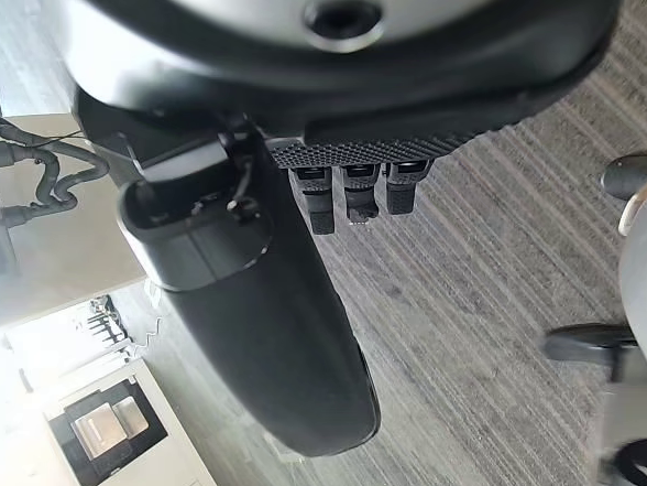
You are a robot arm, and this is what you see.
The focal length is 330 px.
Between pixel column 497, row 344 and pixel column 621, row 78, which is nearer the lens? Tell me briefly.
Looks like pixel column 621, row 78.
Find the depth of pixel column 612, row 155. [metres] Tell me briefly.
0.494 m or so.
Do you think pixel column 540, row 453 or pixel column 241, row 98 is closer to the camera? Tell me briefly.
Going with pixel column 241, row 98.
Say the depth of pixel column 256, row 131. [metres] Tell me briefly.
Maybe 0.062 m.
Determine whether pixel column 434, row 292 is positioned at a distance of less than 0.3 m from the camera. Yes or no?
no
